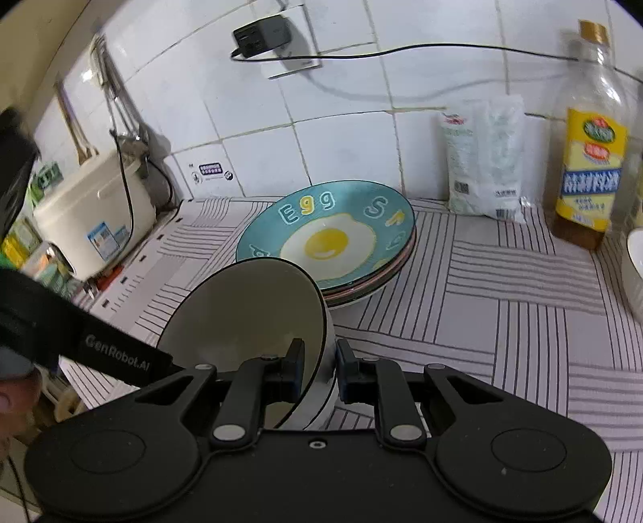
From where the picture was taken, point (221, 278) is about 19.2 cm away.
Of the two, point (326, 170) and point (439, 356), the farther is point (326, 170).
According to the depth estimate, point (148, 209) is 54.2 cm from the camera.
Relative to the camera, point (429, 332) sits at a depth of 23.8 cm.
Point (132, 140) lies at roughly 44.4 cm from the camera.
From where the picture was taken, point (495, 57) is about 21.2 cm away.
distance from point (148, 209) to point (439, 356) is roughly 59.6 cm
